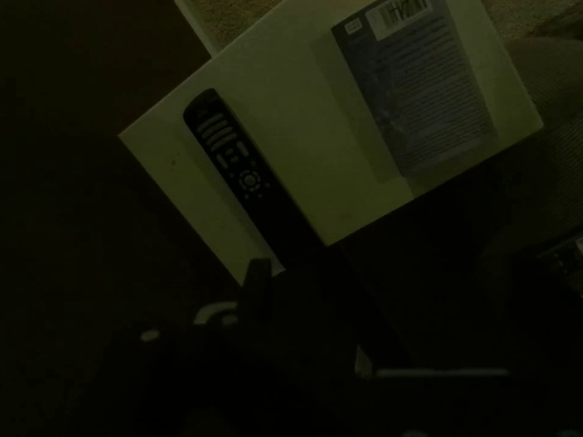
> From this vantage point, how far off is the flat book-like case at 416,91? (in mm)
437
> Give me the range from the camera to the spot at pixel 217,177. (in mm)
546
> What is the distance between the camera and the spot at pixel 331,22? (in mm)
446
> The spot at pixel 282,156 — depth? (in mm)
520
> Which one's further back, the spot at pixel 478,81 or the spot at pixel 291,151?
spot at pixel 291,151
